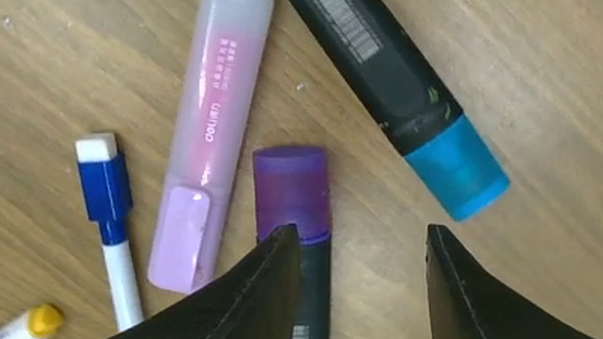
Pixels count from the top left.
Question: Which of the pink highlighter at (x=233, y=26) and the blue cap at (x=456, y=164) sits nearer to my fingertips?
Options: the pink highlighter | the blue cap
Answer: the blue cap

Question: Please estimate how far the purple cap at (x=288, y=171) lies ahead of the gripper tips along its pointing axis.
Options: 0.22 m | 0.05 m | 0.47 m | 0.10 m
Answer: 0.05 m

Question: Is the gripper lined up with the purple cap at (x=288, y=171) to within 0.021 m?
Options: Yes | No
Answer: No

